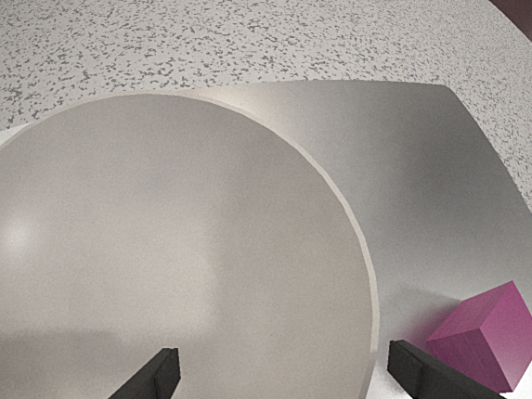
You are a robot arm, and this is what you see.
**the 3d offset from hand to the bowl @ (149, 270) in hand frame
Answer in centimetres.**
6.3cm to the left, 3.0cm up, 3.6cm forward

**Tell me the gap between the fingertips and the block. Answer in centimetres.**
approx. 10.2cm

